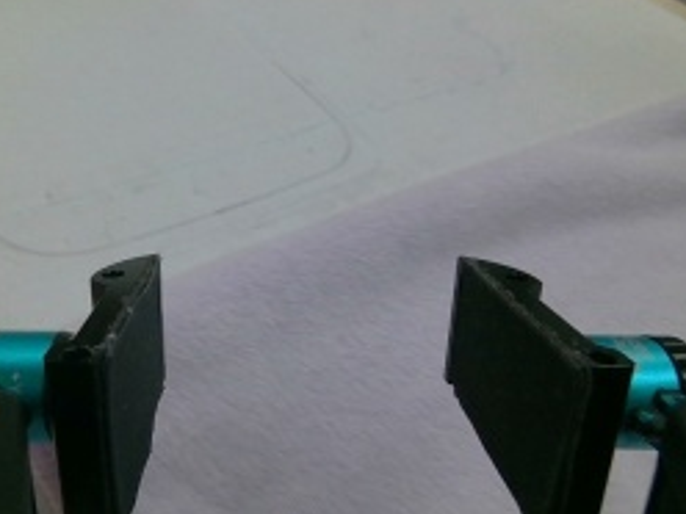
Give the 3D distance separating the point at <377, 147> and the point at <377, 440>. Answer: 12.9 cm
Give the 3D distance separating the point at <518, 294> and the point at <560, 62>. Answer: 29.7 cm
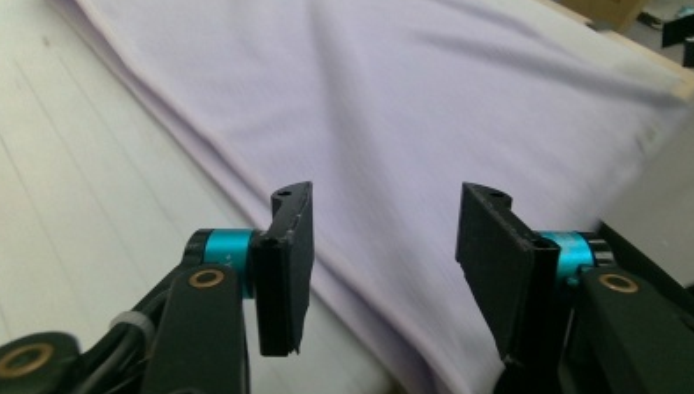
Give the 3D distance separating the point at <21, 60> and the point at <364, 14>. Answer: 24.6 cm
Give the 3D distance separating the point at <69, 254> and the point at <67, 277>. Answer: 1.0 cm
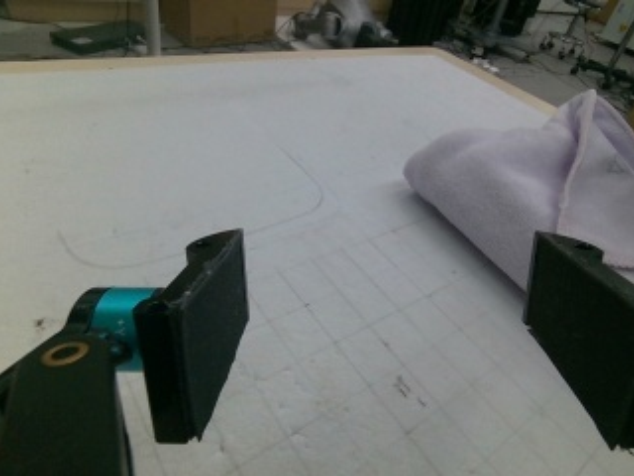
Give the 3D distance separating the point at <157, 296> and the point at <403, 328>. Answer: 14.8 cm
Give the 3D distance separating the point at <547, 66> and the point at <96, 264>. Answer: 367.6 cm
